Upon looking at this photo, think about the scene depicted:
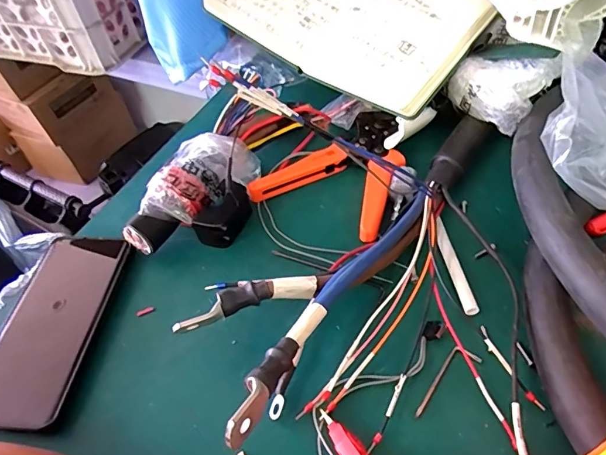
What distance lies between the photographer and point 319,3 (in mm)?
508

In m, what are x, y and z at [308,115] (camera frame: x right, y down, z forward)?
(0.006, -0.116, 0.467)

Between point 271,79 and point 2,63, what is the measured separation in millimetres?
917

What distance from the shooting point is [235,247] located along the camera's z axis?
0.40 meters

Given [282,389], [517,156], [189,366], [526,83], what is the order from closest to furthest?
[282,389] → [189,366] → [517,156] → [526,83]

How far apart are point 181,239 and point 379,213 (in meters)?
0.18

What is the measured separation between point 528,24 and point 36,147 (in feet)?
4.77

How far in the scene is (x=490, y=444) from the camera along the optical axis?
0.28 meters

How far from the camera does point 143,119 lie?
160.1 cm

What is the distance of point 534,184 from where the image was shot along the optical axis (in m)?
0.34

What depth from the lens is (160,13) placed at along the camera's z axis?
568 mm

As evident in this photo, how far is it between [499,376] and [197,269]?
0.830 ft

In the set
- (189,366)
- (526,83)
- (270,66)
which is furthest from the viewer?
(270,66)

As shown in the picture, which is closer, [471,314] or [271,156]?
[471,314]

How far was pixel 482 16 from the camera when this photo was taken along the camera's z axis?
0.44 metres

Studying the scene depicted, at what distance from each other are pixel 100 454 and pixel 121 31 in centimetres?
72.4

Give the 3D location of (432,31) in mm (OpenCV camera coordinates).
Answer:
(130, -195, 446)

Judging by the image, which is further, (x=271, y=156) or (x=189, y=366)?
(x=271, y=156)

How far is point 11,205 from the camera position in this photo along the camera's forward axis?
2.927ft

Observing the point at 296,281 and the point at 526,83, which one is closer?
the point at 296,281

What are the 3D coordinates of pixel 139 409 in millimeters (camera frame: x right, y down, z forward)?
(-114, 129, 314)

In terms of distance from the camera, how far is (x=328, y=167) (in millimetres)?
443

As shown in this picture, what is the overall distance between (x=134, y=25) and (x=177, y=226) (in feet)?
1.90
